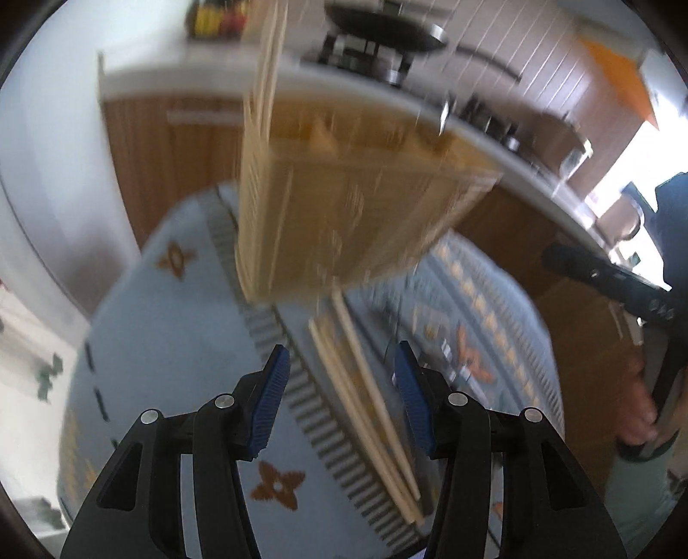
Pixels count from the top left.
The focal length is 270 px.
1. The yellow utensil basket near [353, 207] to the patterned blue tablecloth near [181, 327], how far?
15.6 centimetres
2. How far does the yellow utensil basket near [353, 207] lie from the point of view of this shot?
13.8 centimetres
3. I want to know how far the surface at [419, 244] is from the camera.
22.2 centimetres
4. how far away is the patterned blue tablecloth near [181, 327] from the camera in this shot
17.5 centimetres
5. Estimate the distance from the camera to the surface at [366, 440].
17.9 centimetres
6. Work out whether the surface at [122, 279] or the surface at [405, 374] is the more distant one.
the surface at [122, 279]
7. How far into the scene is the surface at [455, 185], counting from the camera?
15.3 centimetres
